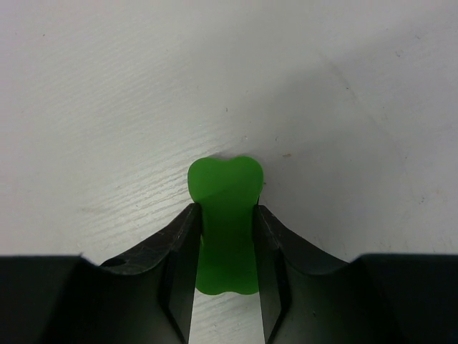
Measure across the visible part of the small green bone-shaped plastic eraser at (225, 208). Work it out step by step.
Actual span ≈ 6.8 cm
Endpoints: (225, 161), (227, 291)
Apparent span = √((227 - 225)² + (291 - 161)²) = 130 px
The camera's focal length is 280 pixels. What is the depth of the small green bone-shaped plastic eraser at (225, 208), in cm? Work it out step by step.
Distance = focal length × actual span / apparent span = 280 × 6.8 / 130 = 14.6 cm
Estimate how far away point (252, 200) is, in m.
0.143
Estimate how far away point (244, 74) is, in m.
0.155
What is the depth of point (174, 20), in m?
0.156
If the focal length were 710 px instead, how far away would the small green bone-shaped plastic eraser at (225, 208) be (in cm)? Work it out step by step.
Distance = focal length × actual span / apparent span = 710 × 6.8 / 130 = 37.1 cm
